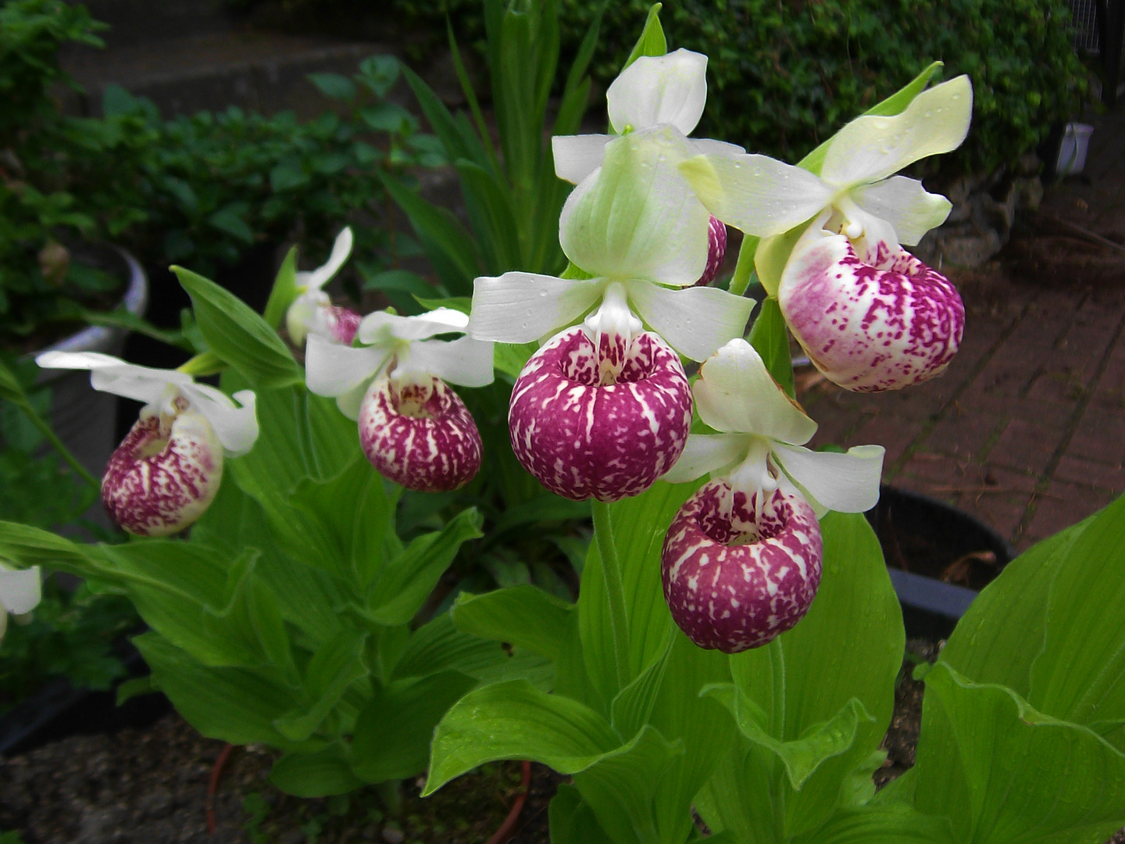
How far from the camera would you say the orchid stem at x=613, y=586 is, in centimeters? 32.3
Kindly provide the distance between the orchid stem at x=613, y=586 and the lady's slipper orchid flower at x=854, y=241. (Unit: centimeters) 11.0
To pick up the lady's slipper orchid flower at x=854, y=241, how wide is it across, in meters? 0.060
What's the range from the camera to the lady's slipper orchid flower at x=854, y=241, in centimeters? 29.5
